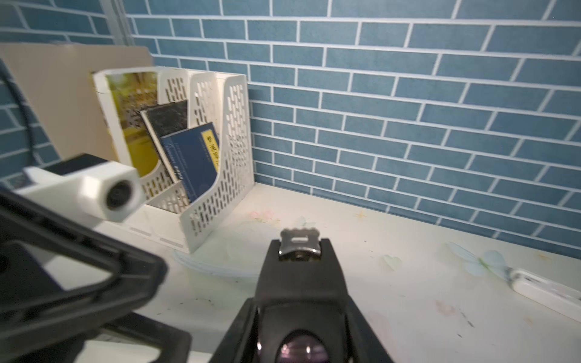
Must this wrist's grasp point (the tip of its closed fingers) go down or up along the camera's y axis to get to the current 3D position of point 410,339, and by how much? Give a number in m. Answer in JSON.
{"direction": "down", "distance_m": 0.157}

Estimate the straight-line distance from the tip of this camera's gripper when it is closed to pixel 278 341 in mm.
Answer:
26

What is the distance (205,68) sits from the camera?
1.786 ft

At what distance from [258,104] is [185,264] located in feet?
1.285

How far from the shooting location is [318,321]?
7.4 centimetres

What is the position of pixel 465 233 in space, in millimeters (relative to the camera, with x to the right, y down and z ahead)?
(417, 101, 494)

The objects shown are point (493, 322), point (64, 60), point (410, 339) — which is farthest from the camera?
point (64, 60)

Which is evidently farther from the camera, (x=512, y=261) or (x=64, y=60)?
(x=512, y=261)

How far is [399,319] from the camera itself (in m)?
0.322

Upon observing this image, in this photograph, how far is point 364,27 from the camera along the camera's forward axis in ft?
1.311

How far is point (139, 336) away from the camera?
111 mm

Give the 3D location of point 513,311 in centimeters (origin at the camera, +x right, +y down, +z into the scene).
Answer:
(37.3, 19.5, 34.4)

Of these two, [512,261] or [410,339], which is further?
[512,261]

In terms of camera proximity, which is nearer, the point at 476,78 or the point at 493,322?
the point at 493,322

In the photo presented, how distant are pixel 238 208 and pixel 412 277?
40.2cm

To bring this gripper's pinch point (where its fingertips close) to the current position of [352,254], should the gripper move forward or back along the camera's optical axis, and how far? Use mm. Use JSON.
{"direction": "forward", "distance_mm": 328}

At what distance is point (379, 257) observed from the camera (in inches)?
16.52

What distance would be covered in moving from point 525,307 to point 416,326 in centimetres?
21.4

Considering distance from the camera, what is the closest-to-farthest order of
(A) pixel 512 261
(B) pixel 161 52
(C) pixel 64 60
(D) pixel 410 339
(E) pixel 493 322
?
(D) pixel 410 339 → (E) pixel 493 322 → (C) pixel 64 60 → (A) pixel 512 261 → (B) pixel 161 52

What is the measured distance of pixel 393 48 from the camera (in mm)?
400

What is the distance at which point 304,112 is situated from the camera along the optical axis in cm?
51.2

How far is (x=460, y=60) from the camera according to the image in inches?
14.80

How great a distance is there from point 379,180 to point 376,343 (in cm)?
51.1

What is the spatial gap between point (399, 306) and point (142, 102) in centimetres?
59.7

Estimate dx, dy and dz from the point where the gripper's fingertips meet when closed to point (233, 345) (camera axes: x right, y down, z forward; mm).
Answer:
(-21, -1, -26)

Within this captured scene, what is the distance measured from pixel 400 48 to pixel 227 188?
0.449 m

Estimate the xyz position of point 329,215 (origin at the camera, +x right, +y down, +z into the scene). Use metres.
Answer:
(0.092, 0.064, 0.516)
